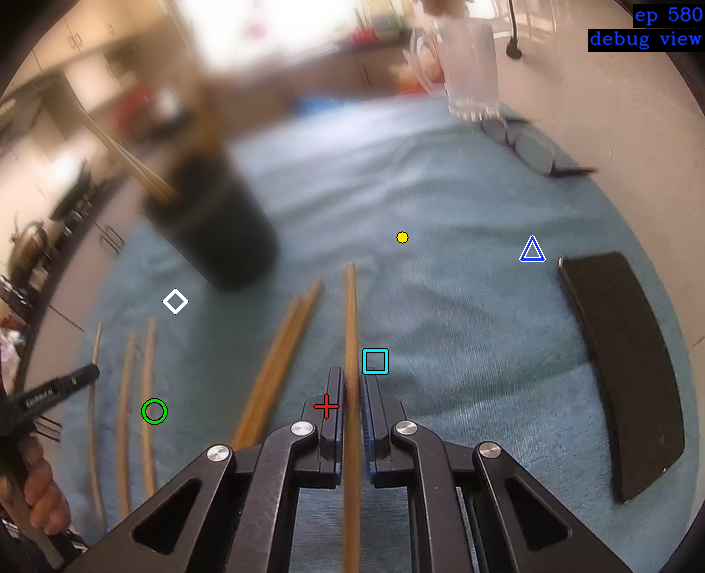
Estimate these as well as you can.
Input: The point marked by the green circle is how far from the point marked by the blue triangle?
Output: around 319 millimeters
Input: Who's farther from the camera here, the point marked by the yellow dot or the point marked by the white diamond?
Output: the point marked by the white diamond
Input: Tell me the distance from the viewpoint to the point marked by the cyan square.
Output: around 150 millimeters
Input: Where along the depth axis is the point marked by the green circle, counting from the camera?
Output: around 169 millimeters
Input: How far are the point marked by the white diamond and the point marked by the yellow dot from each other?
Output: around 220 millimeters
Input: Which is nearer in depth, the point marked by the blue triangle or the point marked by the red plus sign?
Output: the point marked by the red plus sign
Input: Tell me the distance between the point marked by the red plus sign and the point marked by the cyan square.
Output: around 67 millimeters
